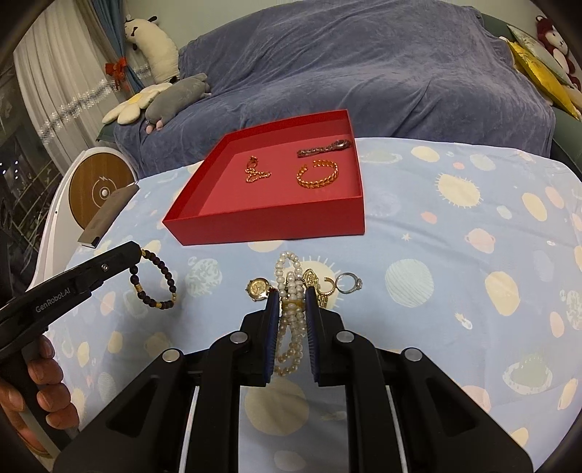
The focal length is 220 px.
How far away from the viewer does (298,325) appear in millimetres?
118

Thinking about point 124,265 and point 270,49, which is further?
point 270,49

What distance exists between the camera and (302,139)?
38.8 centimetres

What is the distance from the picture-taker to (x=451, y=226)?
0.197 m

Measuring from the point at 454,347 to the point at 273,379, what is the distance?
148 millimetres

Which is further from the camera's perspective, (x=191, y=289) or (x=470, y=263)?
(x=191, y=289)

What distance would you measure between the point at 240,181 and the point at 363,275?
0.253 m

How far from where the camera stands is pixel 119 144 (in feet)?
3.095

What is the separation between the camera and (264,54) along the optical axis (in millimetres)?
897

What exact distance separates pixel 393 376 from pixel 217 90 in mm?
1479

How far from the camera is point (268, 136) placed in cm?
39.3

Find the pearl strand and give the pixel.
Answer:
[289, 312]

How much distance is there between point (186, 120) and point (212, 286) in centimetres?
96.8

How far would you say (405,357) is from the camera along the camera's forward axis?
6.2 centimetres

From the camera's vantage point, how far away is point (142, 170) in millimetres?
1052

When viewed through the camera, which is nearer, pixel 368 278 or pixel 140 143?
pixel 368 278

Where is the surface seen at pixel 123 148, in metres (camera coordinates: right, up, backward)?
(-0.977, 0.510, -0.956)

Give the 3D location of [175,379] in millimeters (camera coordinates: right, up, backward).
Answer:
(-37, -46, -54)
